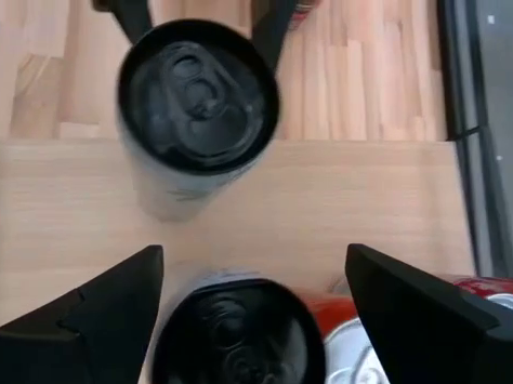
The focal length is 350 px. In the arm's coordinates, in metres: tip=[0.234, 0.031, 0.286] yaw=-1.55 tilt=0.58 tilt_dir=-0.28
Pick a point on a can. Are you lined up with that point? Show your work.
Can: at (239, 340)
Spot straight below the gripper: (199, 262)
Offset right in the image ≈ -0.007 m, after correcting for the viewing angle (in raw pixels, the point is right of the landing spot)
Offset up in the image ≈ -0.024 m
Image right, in the arm's axes = (cos(yaw), sin(yaw)) = (cos(-1.55), sin(-1.55)) = (0.021, -1.000)
Image up, in the arm's axes = (-sin(yaw), cos(yaw)) = (1.000, 0.021)
Move = offset right · image right + offset up · image up = -0.007 · (0.021, -1.000) + (-0.024) · (1.000, 0.021) = (-0.024, 0.006) m
New position = tip + move = (0.234, 0.031) + (-0.024, 0.006) = (0.210, 0.037) m
Distance to move = √((-0.024)² + 0.006²) = 0.025 m
Lined up (within 0.02 m)? 0.025 ≥ 0.02, so no
